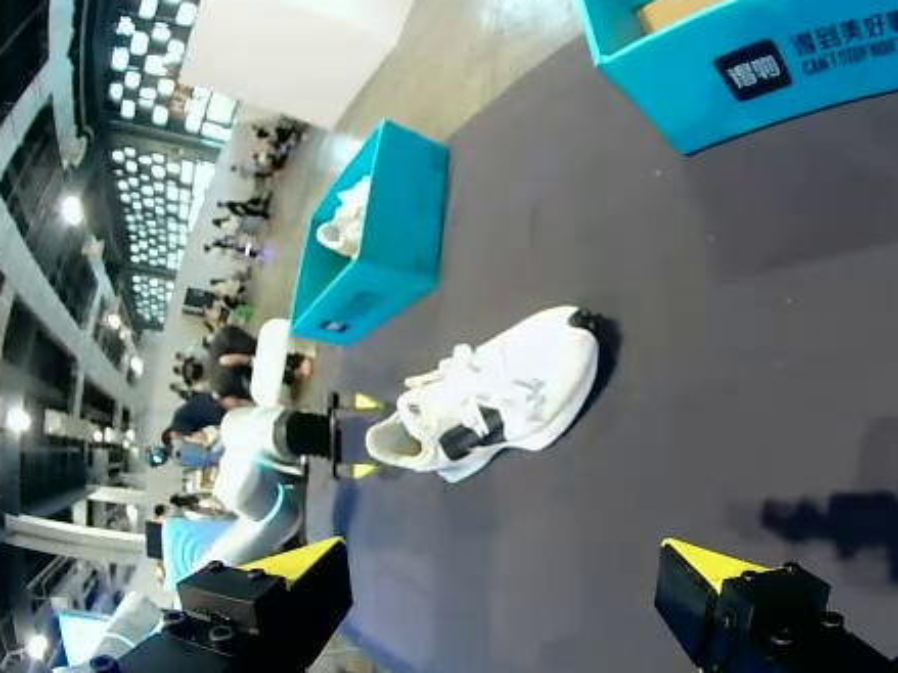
<question>Which is nearest the camera out of the white sneaker at pixel 514,389 and the teal shoebox at pixel 346,297?</question>
<answer>The white sneaker.</answer>
<question>For a two-finger grasp, how wide is the white sneaker at pixel 514,389 (mm)? No need to be exact.</question>
<answer>~111 mm.</answer>
